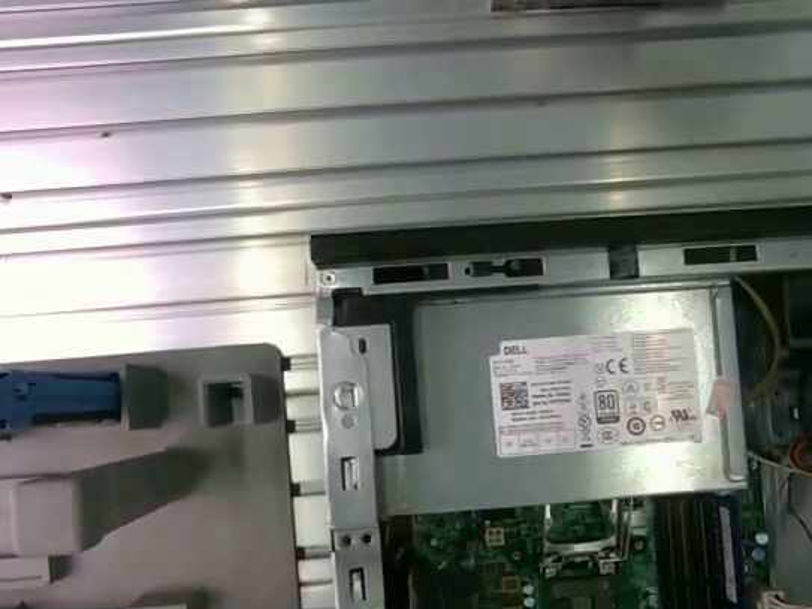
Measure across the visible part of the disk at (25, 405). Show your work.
Physical size ≈ 2.5 cm
Edge pixels: (25, 370), (25, 428)
Size in the image = 428 − 370 = 58 px
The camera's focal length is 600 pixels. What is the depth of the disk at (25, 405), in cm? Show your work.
Distance from the camera = focal length × physical size ÷ size in the image = 600 × 2.5 ÷ 58 = 25.9 cm
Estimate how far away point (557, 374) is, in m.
0.220
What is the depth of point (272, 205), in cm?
38.3
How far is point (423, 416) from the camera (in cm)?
21.9
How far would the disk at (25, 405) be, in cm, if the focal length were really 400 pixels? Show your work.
Distance from the camera = focal length × physical size ÷ size in the image = 400 × 2.5 ÷ 58 = 17.2 cm
